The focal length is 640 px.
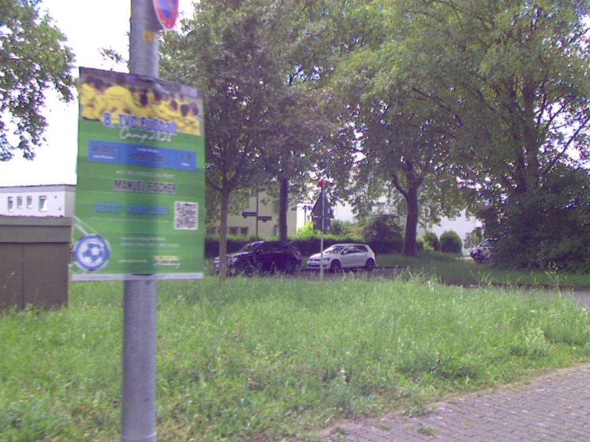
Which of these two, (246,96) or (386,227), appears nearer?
(246,96)

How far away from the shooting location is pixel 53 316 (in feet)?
24.5

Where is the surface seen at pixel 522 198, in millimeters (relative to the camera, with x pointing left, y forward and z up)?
(-8621, 24176, 823)

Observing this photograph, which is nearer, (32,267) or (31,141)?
(31,141)

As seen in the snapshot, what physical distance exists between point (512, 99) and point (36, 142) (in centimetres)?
2052

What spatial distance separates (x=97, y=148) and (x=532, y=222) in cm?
2588

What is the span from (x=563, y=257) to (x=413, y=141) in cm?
850

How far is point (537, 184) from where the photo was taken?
26619 millimetres

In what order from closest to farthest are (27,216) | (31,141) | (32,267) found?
(31,141) < (32,267) < (27,216)

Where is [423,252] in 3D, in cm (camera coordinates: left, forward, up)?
(-906, 4503, -212)

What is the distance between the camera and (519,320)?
26.6ft

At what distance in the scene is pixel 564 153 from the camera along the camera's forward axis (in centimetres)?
2614

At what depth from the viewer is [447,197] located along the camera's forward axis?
4698 centimetres

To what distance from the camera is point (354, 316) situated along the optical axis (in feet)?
22.3

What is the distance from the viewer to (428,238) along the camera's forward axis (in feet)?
182

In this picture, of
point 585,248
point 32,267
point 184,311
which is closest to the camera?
point 184,311

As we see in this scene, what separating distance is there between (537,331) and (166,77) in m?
5.60

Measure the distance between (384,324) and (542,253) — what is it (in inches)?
779

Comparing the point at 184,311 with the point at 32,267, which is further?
the point at 32,267

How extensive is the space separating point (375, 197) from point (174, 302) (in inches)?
1620

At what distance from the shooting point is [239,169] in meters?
14.1

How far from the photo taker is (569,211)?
2481 centimetres

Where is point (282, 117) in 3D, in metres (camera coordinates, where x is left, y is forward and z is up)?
(0.26, 13.70, 2.14)
